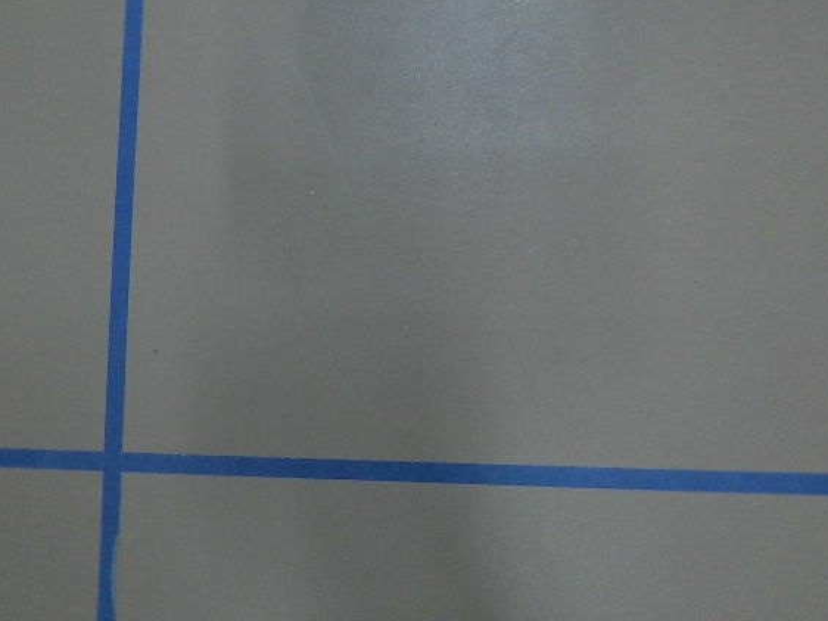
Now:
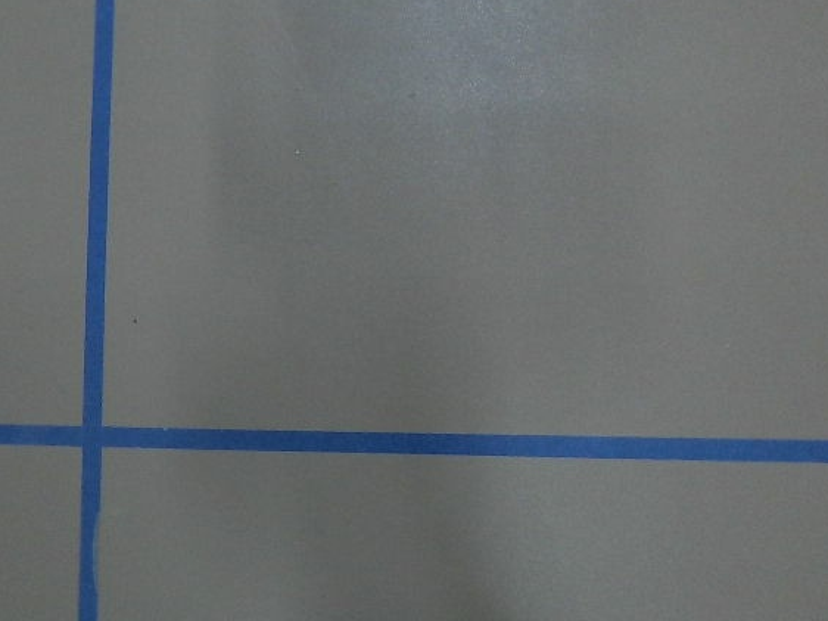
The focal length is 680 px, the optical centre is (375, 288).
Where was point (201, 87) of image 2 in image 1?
[221, 130]
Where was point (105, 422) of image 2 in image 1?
[125, 448]
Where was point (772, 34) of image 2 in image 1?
[763, 85]
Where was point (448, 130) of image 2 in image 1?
[455, 173]
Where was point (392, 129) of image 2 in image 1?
[402, 171]
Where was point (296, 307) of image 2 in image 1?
[310, 340]
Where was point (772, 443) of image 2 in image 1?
[765, 475]
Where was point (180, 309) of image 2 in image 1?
[199, 340]
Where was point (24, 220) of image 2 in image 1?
[51, 254]
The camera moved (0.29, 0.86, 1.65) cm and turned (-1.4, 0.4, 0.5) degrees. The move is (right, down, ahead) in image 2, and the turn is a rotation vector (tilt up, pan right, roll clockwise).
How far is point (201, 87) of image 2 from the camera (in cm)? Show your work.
Match in image 1: (221, 130)
Lens distortion: small
With the camera's turn undone = (221, 130) rotated by (1.4, -0.4, -0.5) degrees = (214, 113)
Disparity in y = 113 − 87 = 26 px
Pixels from centre = 113 − 288 = -175 px
Depth = (focal length × move down − pixels from centre × move ahead) ÷ disparity = (680 × 0.86 − (-175) × 1.65) ÷ 26 = (584.8 − (-288.75)) ÷ 26 = 873.55 ÷ 26 = 33.6 cm
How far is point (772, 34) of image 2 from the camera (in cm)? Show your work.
Match in image 1: (763, 85)
Lens distortion: small
With the camera's turn undone = (763, 85) rotated by (1.4, -0.4, -0.5) degrees = (758, 64)
Disparity in y = 64 − 34 = 30 px
Pixels from centre = 64 − 288 = -224 px
Depth = (focal length × move down − pixels from centre × move ahead) ÷ disparity = (680 × 0.86 − (-224) × 1.65) ÷ 30 = (584.8 − (-369.6)) ÷ 30 = 954.4 ÷ 30 = 31.8 cm
